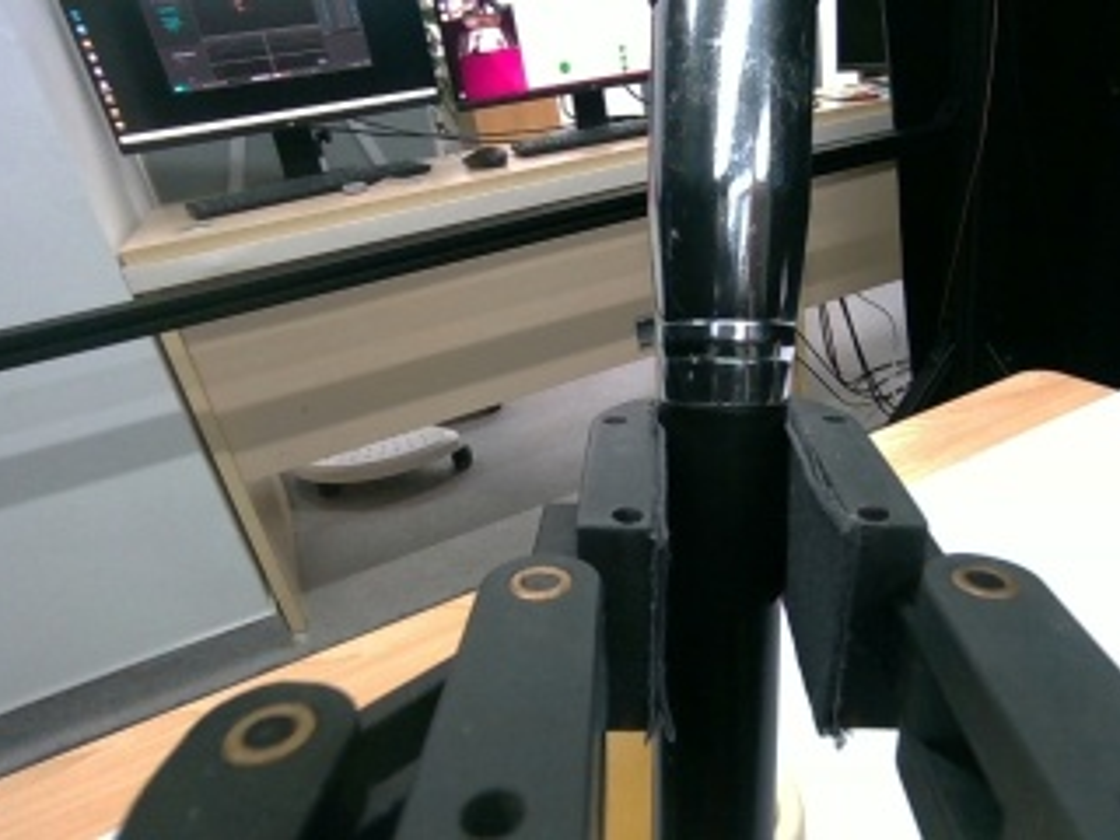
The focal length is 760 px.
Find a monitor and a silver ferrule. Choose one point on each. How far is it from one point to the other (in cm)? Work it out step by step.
Monitor: pixel (204, 68), depth ≈ 137.5 cm
Silver ferrule: pixel (736, 43), depth ≈ 9.0 cm
Difference in the image plane ≈ 100.6 cm
Depth difference = 137.5 - 9.0 = 128.5 cm
Total distance = √(difference in the image plane² + depth difference²) = √(100.6² + 128.5²) = 163.2 cm
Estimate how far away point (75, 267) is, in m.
1.070
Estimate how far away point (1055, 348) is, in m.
1.550
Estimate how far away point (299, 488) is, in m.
2.004
